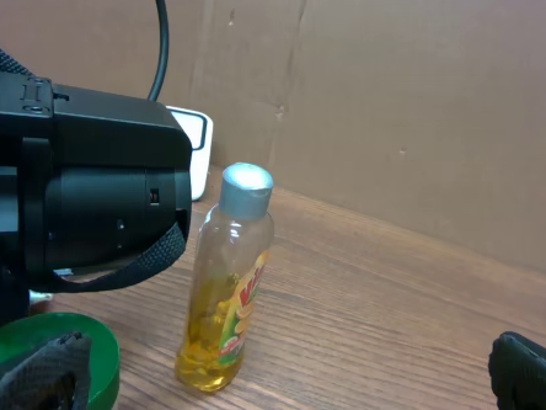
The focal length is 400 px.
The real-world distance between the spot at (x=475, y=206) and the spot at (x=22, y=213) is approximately 583 millimeters.
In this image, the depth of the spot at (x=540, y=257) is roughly 577 millimeters.
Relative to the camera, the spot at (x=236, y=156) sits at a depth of 659 millimeters.
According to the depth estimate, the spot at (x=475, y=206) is 577 millimeters from the camera.
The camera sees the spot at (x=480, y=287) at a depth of 508 millimeters.
